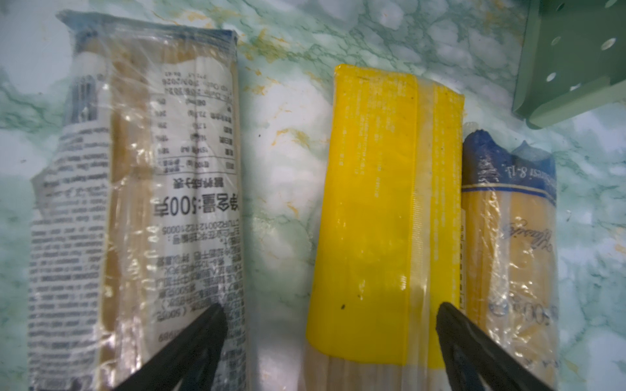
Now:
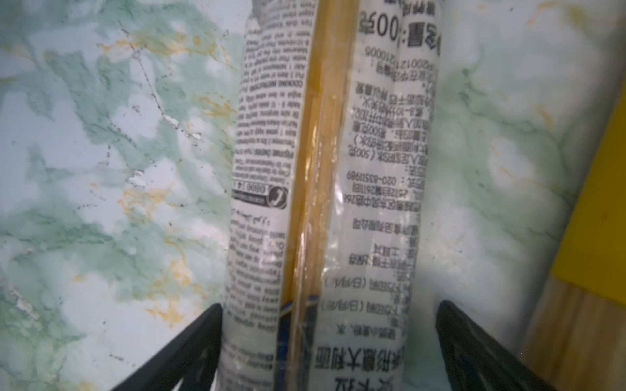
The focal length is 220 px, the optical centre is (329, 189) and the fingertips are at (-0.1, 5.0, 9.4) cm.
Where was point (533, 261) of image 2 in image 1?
[303, 319]
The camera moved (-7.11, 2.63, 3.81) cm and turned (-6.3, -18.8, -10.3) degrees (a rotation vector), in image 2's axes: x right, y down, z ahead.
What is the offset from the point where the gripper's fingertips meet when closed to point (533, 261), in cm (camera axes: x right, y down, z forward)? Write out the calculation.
In image 1: (303, 319)
Lens distortion: small
With the camera's turn undone = (303, 319) rotated by (6.3, 18.8, 10.3) degrees = (355, 288)
Shift in x = 355 − 533 = -178 px
Pixels from centre = 355 − 329 = 26 px
Depth = (focal length × move right − pixels from centre × move ahead) / shift = (220 × (-7.11) − 26 × 3.81) / (-178) = (-1564.2 − 99.06) / (-178) = -1663.26 / (-178) = 9.3 cm
Right of the camera ≈ 8.6 cm
Down from the camera ≈ 2.9 cm
Offset = (right, down, depth) − fingertips = (8.6, 2.9, 9.3) − (-0.1, 5.0, 9.4) = (8.7, -2.1, -0.1) cm
Between the fingers? no
